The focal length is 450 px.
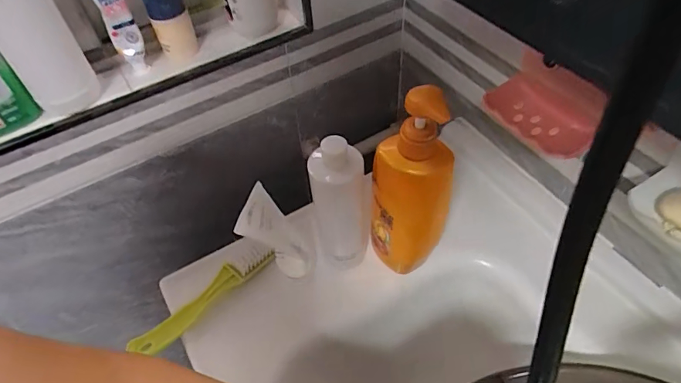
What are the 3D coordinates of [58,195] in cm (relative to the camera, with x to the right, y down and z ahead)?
(-39.0, 0.6, 62.2)

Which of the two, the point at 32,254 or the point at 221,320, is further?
the point at 32,254

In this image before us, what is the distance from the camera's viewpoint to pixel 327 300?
1.892ft

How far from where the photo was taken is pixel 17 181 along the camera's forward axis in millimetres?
578

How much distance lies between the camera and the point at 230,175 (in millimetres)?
769

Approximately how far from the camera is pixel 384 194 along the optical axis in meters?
0.500

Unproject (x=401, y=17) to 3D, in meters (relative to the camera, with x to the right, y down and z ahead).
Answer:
(0.106, -0.305, 0.788)

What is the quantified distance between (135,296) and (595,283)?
2.534 ft

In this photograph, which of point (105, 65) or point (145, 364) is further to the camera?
point (105, 65)

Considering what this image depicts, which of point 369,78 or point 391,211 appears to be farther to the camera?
point 369,78

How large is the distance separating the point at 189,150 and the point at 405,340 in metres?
0.430

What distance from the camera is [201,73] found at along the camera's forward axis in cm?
64.5

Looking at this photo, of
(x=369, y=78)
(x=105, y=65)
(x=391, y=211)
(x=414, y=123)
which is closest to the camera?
(x=414, y=123)

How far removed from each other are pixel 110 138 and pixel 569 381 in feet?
2.127

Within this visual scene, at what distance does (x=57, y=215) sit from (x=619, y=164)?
0.723 meters

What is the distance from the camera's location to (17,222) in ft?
2.005

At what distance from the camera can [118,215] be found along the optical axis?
703 mm

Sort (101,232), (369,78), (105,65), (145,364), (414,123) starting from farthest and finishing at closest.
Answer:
1. (369,78)
2. (101,232)
3. (105,65)
4. (414,123)
5. (145,364)

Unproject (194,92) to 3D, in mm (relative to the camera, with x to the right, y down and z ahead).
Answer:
(-213, -144, 655)

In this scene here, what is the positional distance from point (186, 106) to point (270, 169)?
0.182m

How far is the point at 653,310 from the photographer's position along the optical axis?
548 millimetres

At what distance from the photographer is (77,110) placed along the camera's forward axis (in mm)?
572

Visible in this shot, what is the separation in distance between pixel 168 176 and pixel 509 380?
0.560m
